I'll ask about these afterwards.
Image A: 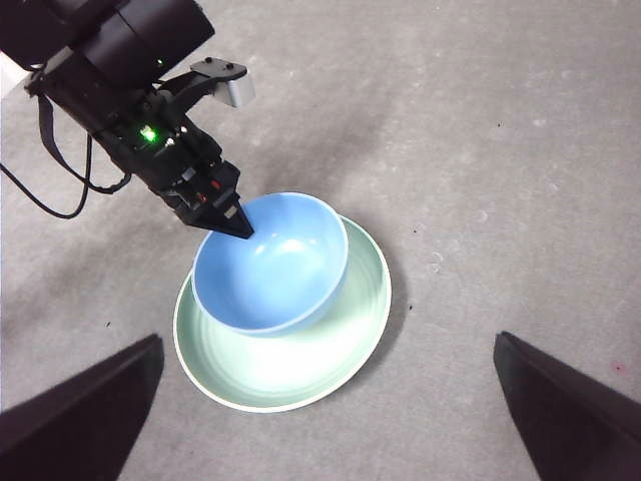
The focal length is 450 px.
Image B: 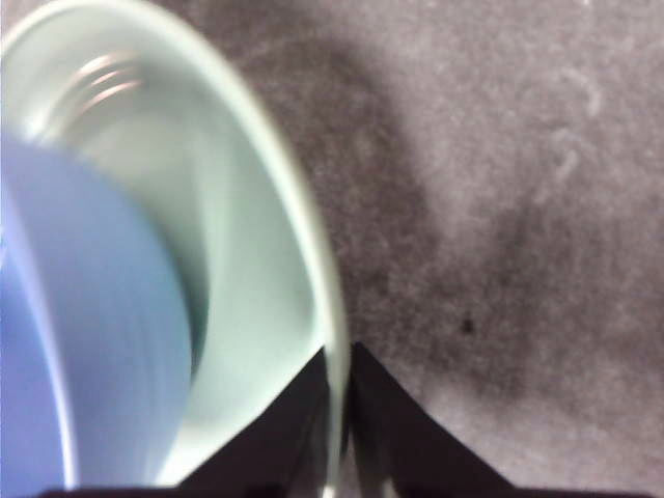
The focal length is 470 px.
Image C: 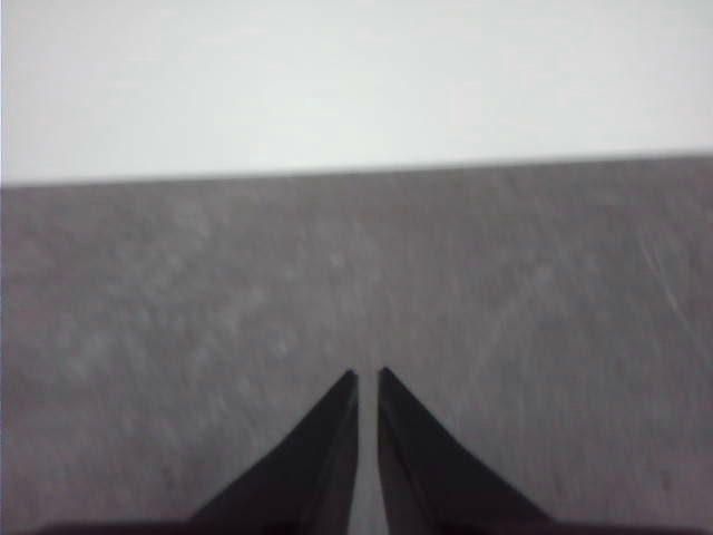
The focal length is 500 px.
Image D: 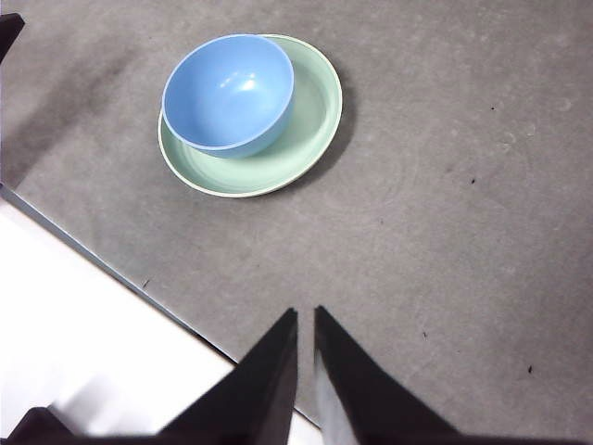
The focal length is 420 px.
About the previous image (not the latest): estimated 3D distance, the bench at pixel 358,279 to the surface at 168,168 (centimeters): 43.0
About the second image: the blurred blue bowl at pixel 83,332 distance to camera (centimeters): 9.8
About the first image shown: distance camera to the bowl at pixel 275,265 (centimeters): 42.3
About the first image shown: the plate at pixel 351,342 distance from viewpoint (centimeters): 39.1
